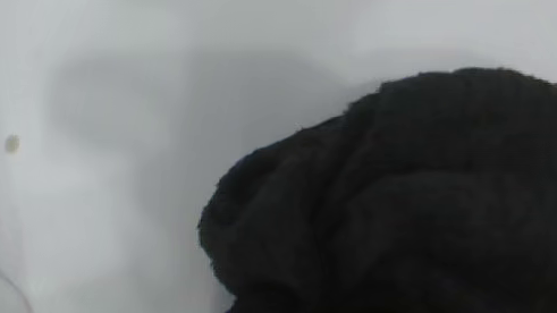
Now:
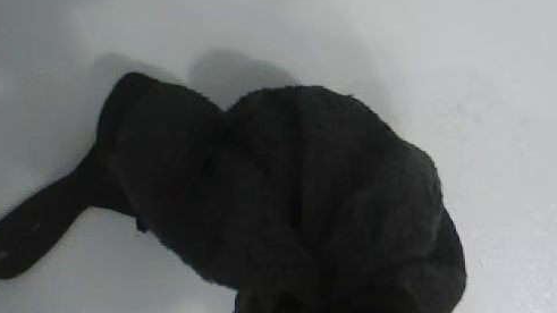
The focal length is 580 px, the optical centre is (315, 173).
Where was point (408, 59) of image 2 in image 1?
out of view
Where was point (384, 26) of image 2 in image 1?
out of view
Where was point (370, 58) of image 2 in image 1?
out of view
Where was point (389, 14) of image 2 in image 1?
out of view
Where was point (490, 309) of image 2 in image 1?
out of view
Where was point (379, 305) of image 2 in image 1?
on the gripper
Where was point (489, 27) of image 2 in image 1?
out of view
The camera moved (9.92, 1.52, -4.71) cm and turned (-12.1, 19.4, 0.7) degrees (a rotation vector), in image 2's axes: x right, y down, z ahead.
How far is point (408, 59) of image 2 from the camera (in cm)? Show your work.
Match in image 1: out of view, so can't triangulate
Depth ≈ 21.0 cm
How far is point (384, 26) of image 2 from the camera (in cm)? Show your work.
Match in image 1: out of view, so can't triangulate
Depth ≈ 21.1 cm
